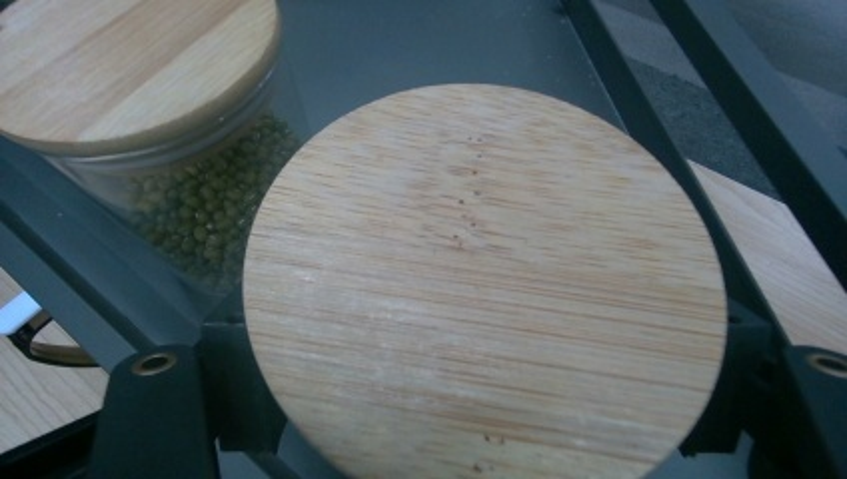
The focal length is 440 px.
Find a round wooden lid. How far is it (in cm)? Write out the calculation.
Position in the image: (486, 306)
Edge pixels: (244, 281), (722, 281)
Apparent span = 722 - 244 = 478 px
Physical span ≈ 6.0 cm
Depth = focal length × physical span / apparent span = 440 × 6.0 / 478 = 5.5 cm
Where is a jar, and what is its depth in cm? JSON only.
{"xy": [138, 80], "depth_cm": 8.7}
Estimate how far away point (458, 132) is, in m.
0.064
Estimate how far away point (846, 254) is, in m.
0.104
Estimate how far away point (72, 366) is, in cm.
19.1
